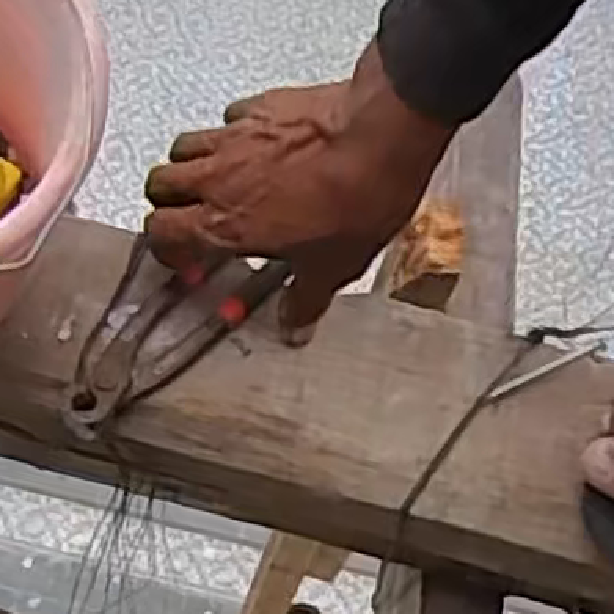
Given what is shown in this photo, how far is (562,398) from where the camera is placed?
22.53 inches

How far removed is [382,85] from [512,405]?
19.3cm

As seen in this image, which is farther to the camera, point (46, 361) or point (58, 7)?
point (46, 361)

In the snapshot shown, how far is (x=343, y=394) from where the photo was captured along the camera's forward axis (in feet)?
1.85

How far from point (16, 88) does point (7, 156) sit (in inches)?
1.68

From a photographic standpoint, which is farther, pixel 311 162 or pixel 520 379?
pixel 520 379

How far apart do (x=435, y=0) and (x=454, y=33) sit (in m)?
0.01

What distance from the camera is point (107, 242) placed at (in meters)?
0.59

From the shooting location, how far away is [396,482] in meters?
0.55

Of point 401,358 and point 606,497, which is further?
point 401,358

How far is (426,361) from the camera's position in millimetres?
578

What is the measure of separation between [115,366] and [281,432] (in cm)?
9.1

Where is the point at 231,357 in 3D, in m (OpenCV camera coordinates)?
(-0.039, 0.026, 0.568)

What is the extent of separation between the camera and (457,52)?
0.43 metres

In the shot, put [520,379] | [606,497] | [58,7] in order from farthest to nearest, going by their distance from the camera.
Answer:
1. [520,379]
2. [606,497]
3. [58,7]

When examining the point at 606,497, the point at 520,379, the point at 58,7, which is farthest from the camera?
the point at 520,379

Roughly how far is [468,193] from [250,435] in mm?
306

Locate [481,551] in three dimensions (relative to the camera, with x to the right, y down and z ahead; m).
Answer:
(0.088, 0.125, 0.560)

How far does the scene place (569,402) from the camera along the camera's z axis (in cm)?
57.1

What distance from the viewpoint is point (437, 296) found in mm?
691

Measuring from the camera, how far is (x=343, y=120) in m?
0.48

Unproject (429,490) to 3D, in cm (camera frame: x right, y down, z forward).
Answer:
(6.0, 9.2, 54.7)

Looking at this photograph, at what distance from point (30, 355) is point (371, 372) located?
176 mm
